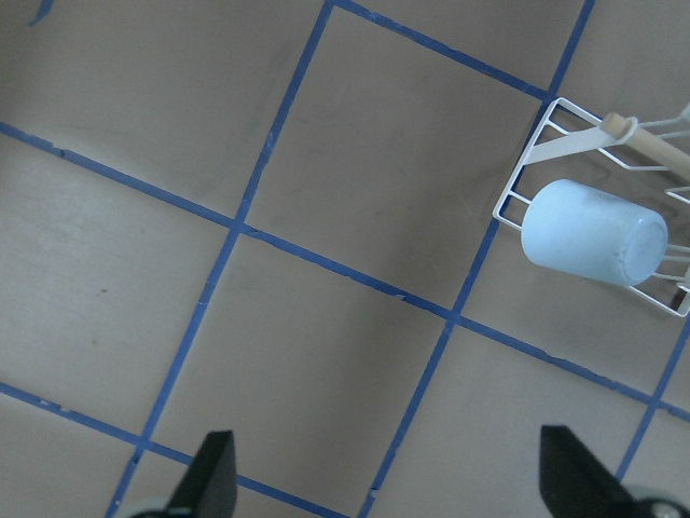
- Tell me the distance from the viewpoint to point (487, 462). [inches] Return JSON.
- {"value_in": 20}
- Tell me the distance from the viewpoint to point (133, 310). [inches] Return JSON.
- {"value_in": 19}
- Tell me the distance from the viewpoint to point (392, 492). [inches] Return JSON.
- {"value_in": 20}
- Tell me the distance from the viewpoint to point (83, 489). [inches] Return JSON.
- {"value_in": 19}
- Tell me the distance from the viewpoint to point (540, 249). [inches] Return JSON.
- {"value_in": 15}
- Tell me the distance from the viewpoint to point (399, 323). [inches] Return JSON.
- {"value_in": 19}
